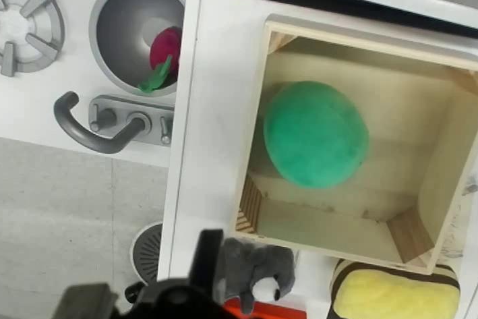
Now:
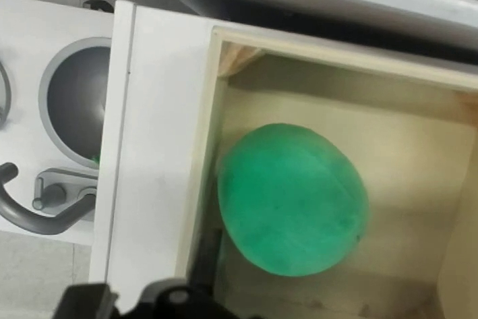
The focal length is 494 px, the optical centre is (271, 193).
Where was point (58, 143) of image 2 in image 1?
[107, 72]
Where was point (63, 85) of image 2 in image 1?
[110, 19]
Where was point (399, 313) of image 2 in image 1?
[390, 216]
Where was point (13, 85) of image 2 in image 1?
[66, 20]
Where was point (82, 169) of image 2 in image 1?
[130, 96]
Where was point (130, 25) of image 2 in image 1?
[198, 4]
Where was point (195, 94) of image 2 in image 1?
[245, 55]
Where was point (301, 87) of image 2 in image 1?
[324, 51]
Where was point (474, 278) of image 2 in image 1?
[440, 191]
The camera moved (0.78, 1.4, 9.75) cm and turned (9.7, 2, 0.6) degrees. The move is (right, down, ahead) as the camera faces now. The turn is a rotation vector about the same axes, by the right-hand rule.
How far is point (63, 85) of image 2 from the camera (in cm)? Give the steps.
Match in image 1: (110, 19)
Lens distortion: small
With the camera's turn undone = (110, 19) rotated by (-9.7, -2, -0.6) degrees = (97, 109)
Disparity in x = 97 - 63 = 34 px
Pixels from centre = 97 - 271 = -174 px
Depth = (focal length * move right - pixels from centre * move ahead) / disparity = (494 * 0.78 - (-174) * 9.75) / 34 = (385.32 - (-1696.5)) / 34 = 2081.82 / 34 = 61.2 cm
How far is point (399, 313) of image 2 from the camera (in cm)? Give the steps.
Match in image 1: (390, 216)
Lens distortion: small
With the camera's turn undone = (390, 216) rotated by (-9.7, -2, -0.6) degrees = (375, 300)
Disparity in x = 375 - 399 = -24 px
Pixels from centre = 375 - 271 = 104 px
Depth = (focal length * move right - pixels from centre * move ahead) / disparity = (494 * 0.78 - 104 * 9.75) / (-24) = (385.32 - 1014) / (-24) = -628.68 / (-24) = 26.2 cm
